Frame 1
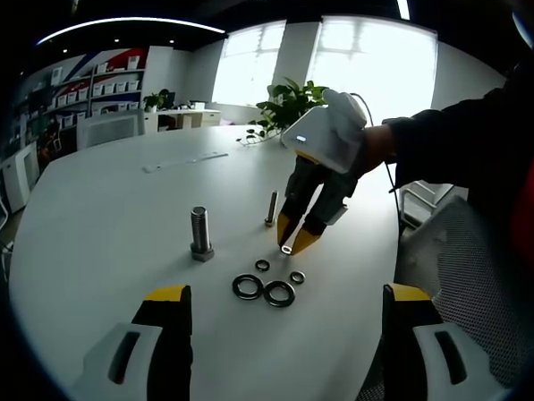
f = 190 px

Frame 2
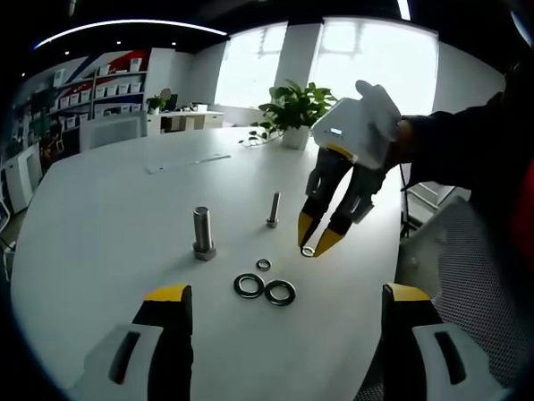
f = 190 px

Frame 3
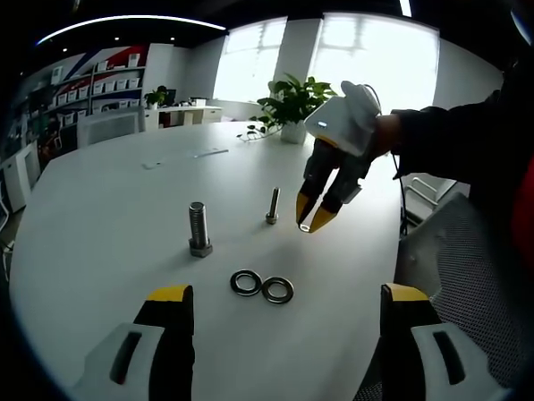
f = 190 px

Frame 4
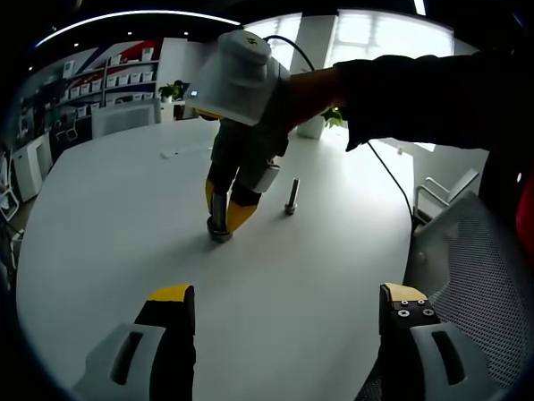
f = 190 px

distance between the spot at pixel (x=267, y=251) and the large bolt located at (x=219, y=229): 6.7 cm
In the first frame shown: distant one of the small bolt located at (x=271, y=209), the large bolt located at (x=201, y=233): the small bolt
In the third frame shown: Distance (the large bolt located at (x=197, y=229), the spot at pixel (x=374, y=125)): 22.5 cm
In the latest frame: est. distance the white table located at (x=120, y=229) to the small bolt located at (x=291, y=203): 27.7 cm
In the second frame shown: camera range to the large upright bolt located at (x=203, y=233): 21.7 cm
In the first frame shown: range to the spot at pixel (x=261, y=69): 288.1 cm
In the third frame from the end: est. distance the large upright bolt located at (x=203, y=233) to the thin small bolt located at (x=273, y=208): 12.7 cm
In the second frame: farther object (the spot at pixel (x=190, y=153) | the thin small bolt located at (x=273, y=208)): the spot at pixel (x=190, y=153)
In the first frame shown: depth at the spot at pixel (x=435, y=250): 20.6 cm
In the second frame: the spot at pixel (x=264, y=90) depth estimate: 303.5 cm
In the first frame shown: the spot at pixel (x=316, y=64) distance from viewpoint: 225.3 cm
